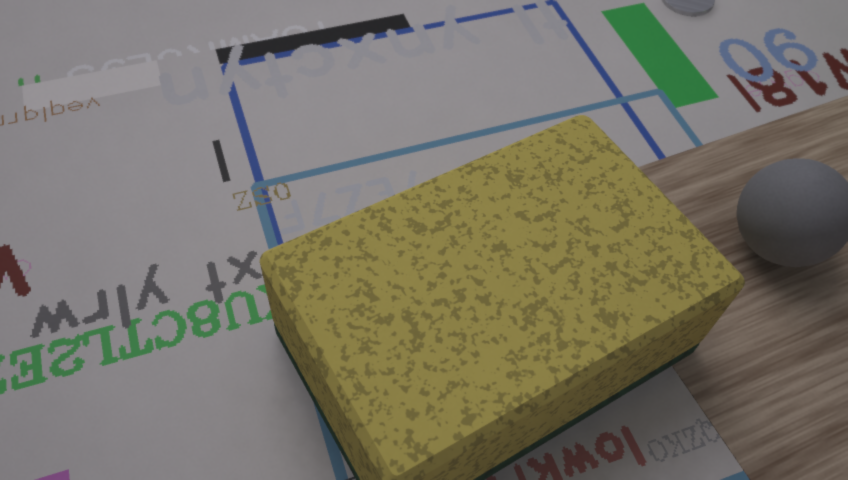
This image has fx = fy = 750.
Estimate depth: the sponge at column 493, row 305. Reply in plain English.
It's about 6.7 inches away.
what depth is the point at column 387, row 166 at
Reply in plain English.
9.5 inches from the camera.
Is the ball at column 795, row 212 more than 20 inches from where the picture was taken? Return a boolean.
False
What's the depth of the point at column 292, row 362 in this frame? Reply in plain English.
It's 7.8 inches away.
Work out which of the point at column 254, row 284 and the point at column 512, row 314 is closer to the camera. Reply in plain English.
The nearer one is the point at column 512, row 314.
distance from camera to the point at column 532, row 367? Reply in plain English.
Depth: 6.4 inches.
